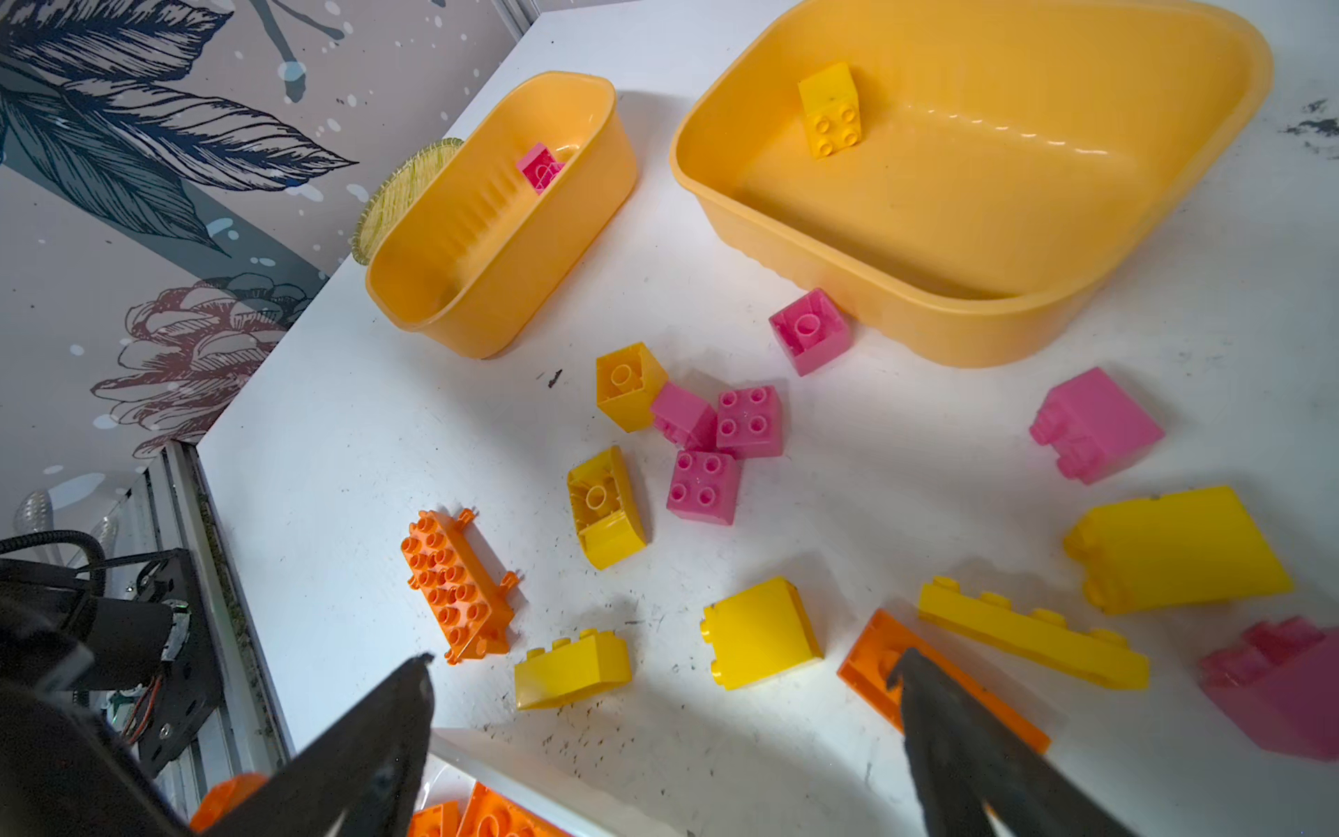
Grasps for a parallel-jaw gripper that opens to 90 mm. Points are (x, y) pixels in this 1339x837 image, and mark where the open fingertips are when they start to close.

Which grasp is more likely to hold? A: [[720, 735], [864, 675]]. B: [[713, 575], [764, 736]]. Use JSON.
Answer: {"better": "B", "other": "slips"}

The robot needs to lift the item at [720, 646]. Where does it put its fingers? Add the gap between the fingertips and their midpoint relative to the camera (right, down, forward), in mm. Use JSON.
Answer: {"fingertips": [[743, 576], [789, 709]], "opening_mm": 55, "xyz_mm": [44, 98, 215]}

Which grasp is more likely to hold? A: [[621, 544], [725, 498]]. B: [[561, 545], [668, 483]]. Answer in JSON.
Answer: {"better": "B", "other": "finger_hits_object"}

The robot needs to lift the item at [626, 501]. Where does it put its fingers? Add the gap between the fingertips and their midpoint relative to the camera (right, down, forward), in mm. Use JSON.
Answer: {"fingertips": [[573, 528], [650, 487]], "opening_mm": 54, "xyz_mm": [-34, 54, 280]}

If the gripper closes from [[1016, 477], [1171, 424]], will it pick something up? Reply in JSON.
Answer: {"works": true}

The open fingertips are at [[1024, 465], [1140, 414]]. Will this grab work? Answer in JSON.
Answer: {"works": true}

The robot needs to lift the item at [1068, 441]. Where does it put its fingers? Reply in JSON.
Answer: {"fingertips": [[1000, 485], [1173, 400]]}

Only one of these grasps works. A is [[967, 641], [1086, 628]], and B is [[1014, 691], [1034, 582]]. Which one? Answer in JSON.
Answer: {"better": "B", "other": "too_narrow"}

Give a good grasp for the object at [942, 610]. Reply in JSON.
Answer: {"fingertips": [[1003, 684], [1020, 580]]}

